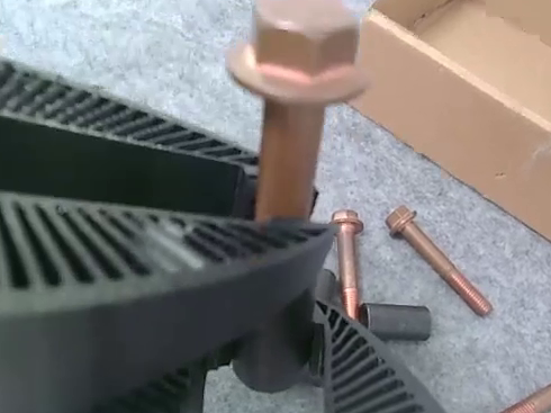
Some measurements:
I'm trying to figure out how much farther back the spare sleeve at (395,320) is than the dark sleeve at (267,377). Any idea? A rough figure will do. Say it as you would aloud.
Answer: Thirteen centimetres
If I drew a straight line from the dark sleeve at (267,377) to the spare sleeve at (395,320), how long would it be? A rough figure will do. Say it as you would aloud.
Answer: Fifteen centimetres
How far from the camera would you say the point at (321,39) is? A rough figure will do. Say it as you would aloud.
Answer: Seven centimetres
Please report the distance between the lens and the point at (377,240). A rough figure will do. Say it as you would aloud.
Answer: Thirty centimetres
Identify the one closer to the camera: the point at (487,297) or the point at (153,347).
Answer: The point at (153,347)
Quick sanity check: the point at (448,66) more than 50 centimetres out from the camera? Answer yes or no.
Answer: No
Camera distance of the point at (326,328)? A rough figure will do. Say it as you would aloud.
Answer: Twelve centimetres
